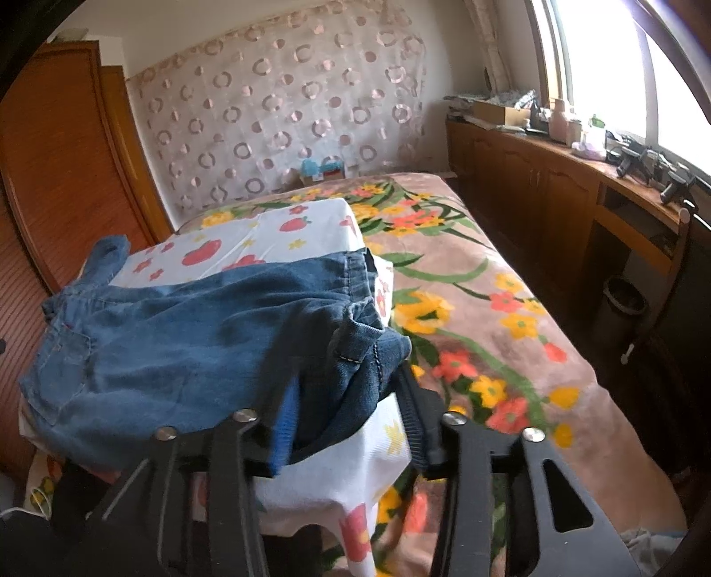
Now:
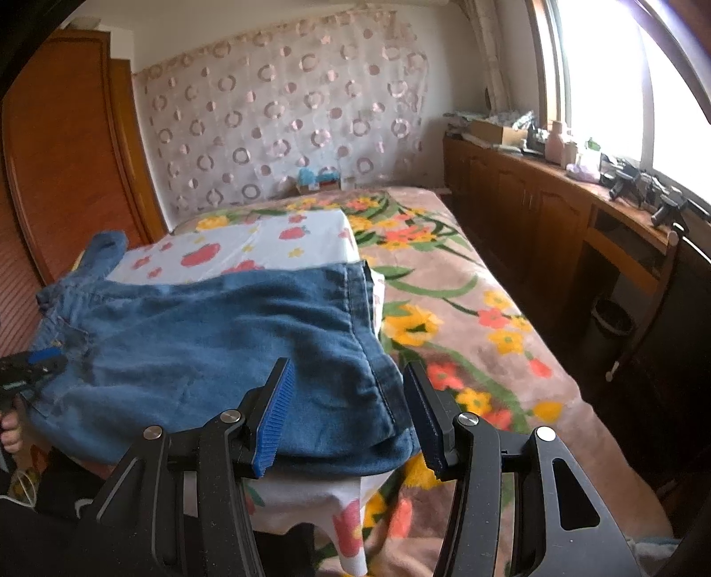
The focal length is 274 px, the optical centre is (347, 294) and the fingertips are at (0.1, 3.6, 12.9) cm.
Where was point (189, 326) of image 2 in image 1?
[185, 325]
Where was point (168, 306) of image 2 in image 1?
[166, 307]
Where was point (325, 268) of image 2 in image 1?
[324, 258]
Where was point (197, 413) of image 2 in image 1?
[190, 411]
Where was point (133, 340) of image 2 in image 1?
[131, 343]
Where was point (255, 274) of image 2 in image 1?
[253, 269]
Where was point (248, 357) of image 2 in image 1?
[240, 351]
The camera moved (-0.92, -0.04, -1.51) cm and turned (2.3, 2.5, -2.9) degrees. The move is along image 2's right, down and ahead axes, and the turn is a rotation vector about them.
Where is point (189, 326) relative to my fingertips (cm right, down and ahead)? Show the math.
Same point in image 1: (185, 325)
Lens distortion: noticeable, but triangulation still works here
Without the rotation = (185, 325) rotated by (-2.3, -2.5, 2.9) degrees = (166, 328)
Shift in x = 166 − 189 = -23 px
Pixels from centre = 166 − 347 = -181 px
Depth = (focal length × move right − pixels from centre × move ahead) / shift = (274 × (-0.92) − (-181) × (-1.51)) / (-23) = (-252.08 − 273.31) / (-23) = -525.39 / (-23) = 22.8 cm
Right of the camera ≈ -15.1 cm
Down from the camera ≈ 3.0 cm
From the fingertips = (right, down, depth) − fingertips = (-15.1, 3.0, 22.8) − (0.1, 3.6, 12.9) = (-15.2, -0.6, 9.9) cm
Between the fingers? no
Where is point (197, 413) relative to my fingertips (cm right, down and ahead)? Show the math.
Same point in image 1: (190, 411)
Lens distortion: too large to triangulate
Depth by eye ≈ 13.9 cm
Right of the camera ≈ -9.3 cm
Down from the camera ≈ 7.4 cm
From the fingertips = (right, down, depth) − fingertips = (-9.3, 7.4, 13.9) − (0.1, 3.6, 12.9) = (-9.4, 3.8, 1.0) cm
Between the fingers? no
